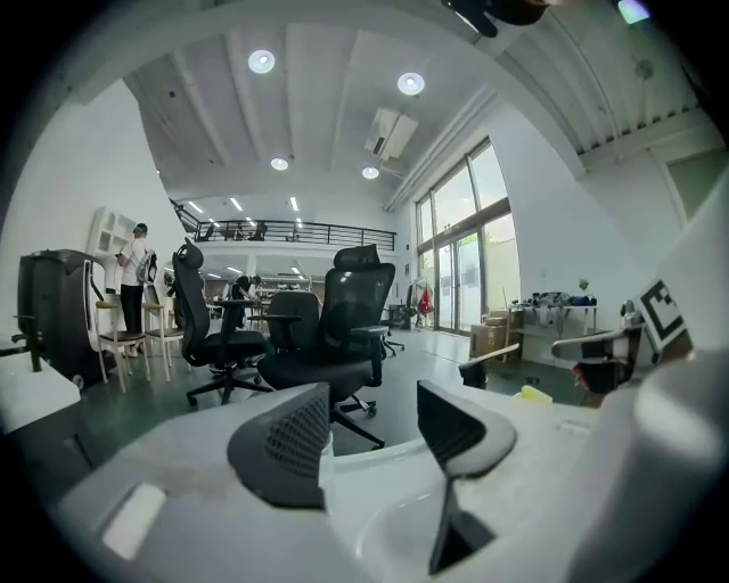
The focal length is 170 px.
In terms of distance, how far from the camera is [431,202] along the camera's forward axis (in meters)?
4.618

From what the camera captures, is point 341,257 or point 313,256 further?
point 313,256

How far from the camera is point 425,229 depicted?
16.753ft

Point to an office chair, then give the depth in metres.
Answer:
[341, 331], 1.028 metres

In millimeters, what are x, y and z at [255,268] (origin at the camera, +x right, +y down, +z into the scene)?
(-3897, -1025, 5145)

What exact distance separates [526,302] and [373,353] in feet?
6.576

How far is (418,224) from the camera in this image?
5.354 metres

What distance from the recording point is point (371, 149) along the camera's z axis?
11.739 ft

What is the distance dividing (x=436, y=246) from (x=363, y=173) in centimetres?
310.2

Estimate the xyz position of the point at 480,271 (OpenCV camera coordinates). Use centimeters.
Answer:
(221.0, -54.5, 312.8)

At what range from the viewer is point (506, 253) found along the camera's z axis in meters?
2.584

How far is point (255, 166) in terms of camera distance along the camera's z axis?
14.803ft

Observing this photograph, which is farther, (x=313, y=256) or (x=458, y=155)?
(x=313, y=256)

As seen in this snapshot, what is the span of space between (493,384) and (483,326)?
2.985 ft

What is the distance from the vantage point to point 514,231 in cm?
238.3

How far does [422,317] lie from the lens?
178.94 inches

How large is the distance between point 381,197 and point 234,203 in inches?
213.80

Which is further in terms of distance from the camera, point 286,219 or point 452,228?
point 286,219
